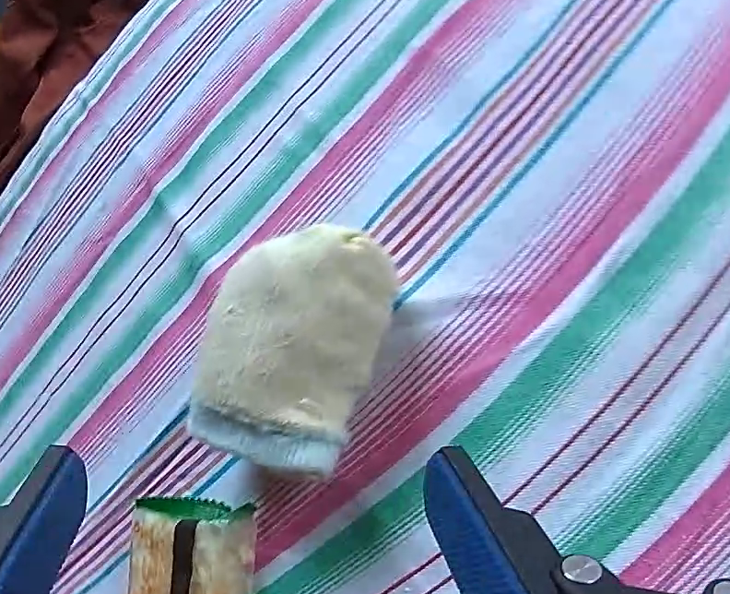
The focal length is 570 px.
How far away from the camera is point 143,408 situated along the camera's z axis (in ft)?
0.699

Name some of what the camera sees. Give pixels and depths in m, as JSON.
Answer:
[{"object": "cream rolled sock", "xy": [293, 345], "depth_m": 0.143}]

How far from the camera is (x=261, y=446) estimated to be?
0.140 m

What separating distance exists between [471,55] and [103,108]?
22.3 cm

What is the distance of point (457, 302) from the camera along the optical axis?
16.8cm

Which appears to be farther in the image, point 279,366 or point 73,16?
point 73,16

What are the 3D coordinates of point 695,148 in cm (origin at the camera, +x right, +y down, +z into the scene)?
(10.0, -4.3, 14.4)

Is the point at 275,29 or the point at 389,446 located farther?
the point at 275,29

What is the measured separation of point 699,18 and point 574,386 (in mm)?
129

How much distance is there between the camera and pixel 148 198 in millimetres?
250

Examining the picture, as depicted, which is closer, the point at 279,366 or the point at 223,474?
the point at 279,366

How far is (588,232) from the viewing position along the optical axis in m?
0.154

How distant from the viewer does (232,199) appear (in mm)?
224

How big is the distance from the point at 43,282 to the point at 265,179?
153 millimetres

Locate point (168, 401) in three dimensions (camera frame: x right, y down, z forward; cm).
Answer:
(-7.5, 4.1, 20.7)

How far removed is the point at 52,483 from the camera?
0.087 meters

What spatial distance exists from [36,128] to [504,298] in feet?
1.185

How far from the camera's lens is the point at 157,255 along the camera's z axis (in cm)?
23.6
